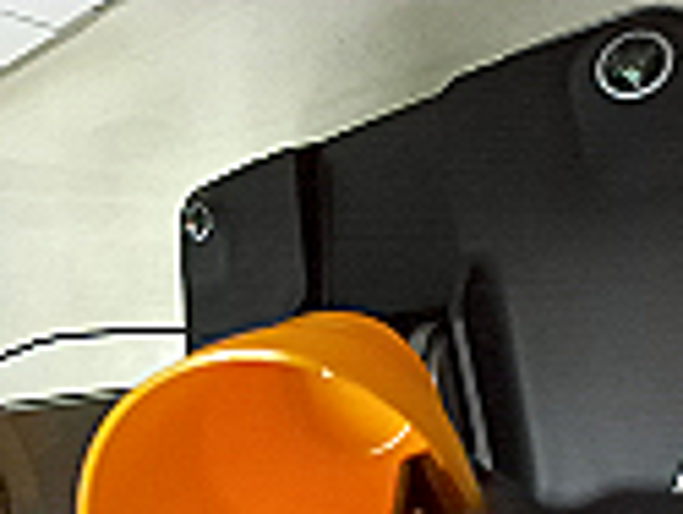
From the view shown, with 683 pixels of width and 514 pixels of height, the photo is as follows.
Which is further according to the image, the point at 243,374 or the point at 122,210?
the point at 122,210

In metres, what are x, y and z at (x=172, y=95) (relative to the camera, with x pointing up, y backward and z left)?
(0.371, -1.150, 0.387)

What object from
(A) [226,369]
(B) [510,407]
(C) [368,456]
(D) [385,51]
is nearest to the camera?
(A) [226,369]

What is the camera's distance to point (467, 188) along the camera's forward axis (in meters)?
0.46

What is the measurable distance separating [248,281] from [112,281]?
0.83 metres

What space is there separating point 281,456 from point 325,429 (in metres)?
0.02

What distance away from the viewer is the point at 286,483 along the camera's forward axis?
0.529ft

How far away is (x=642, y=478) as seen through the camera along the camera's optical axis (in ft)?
1.22

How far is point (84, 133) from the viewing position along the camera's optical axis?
1.37m

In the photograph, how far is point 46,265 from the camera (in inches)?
59.69

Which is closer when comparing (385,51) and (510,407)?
(510,407)

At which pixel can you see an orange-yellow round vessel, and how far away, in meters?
[270, 423], 0.164 meters

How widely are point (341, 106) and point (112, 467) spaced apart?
83.8 centimetres

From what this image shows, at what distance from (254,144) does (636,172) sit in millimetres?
764

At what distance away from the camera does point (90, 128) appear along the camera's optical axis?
1347mm

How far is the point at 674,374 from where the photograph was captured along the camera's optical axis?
14.35 inches

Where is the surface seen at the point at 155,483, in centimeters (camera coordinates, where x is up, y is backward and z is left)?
(-6.0, -13.4, 4.9)

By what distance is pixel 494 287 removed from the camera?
437 millimetres
